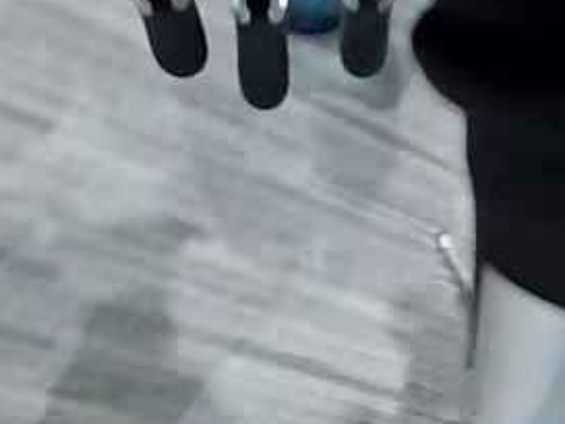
<question>What's the camera depth reading for the striped floor at [166, 311]? No need to be exact. Spell it out.</question>
<answer>six hundred seven millimetres</answer>
<question>what depth is point [205, 410] at
No need to be exact. Spell it out.</question>
<answer>six hundred fourteen millimetres</answer>
<question>Along the viewing direction, how far away is point [247, 420]? No need to be exact. Spell it out.</question>
<answer>six hundred twenty-eight millimetres</answer>
<question>Checking: how far is point [388, 183] from my camera right now? No need to be exact. Spell it out.</question>
<answer>seven hundred fourteen millimetres</answer>
<question>Report the point-to-point distance between point [249, 73] and the striped floor at [166, 311]. No need to be exact. Spell it out.</question>
<answer>four hundred seventy-four millimetres</answer>
